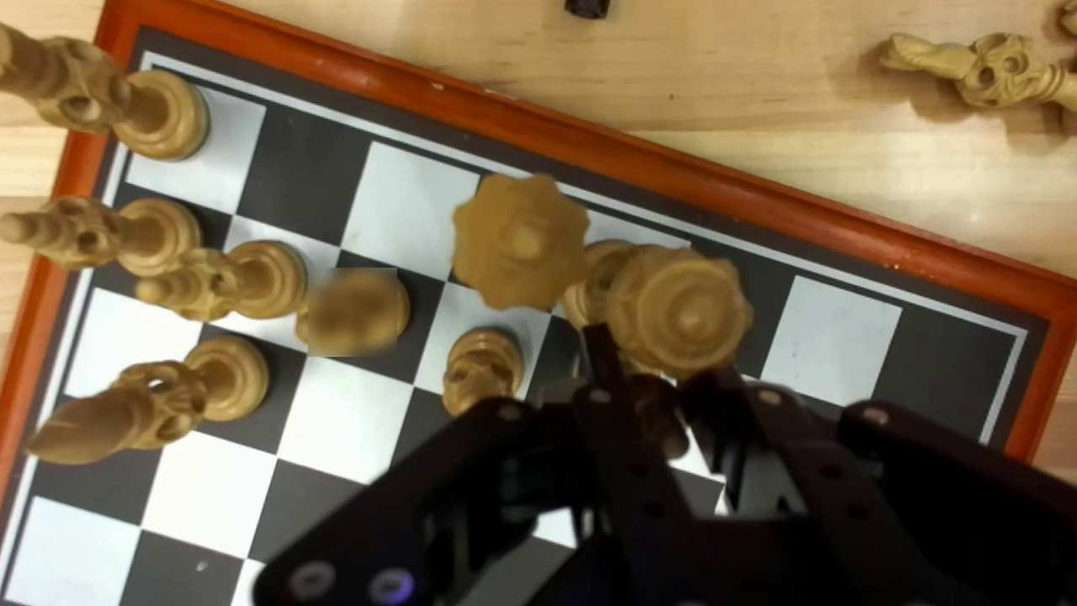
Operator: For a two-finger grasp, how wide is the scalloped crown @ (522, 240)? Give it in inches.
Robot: Edge to edge, the scalloped crown @ (522, 240) spans 1.0 inches.
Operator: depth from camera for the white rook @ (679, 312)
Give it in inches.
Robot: Measured from the camera, the white rook @ (679, 312) is 5.0 inches away.
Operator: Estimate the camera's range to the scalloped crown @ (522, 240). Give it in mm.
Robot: Looking through the camera, the scalloped crown @ (522, 240) is about 96 millimetres away.
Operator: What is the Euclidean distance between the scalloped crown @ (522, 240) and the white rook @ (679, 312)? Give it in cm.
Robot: The 3D distance between the scalloped crown @ (522, 240) and the white rook @ (679, 312) comes to 4.5 centimetres.
